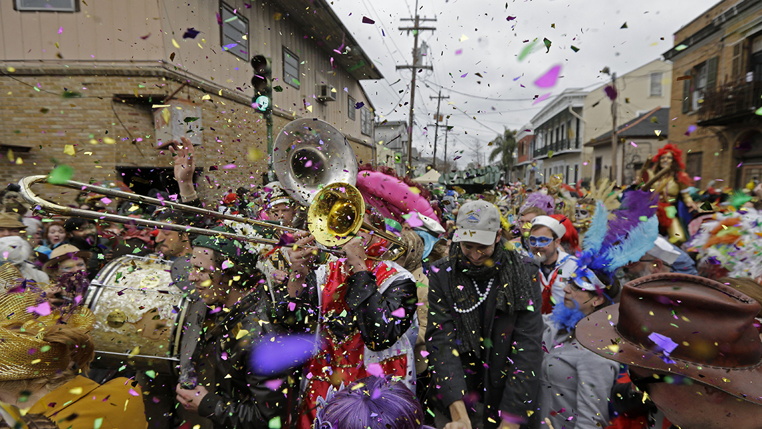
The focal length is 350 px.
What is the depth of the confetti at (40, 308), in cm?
194.9
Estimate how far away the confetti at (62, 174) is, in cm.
191.2
